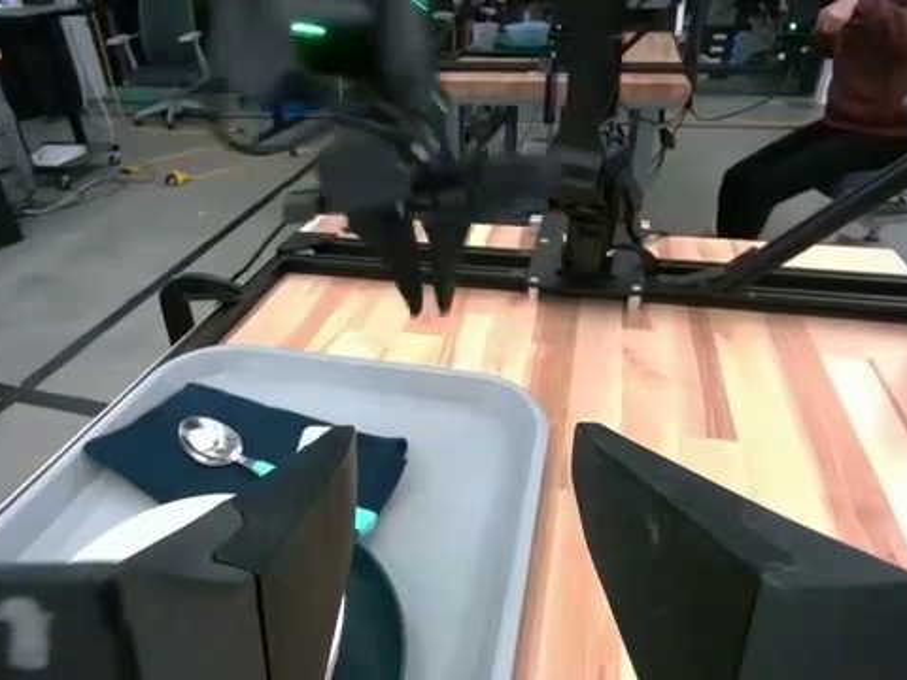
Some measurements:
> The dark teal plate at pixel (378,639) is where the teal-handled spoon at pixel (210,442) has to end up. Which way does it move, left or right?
right
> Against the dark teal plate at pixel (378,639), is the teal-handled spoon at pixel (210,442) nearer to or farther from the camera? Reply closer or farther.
farther
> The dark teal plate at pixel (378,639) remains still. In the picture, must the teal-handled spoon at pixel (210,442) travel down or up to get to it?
down
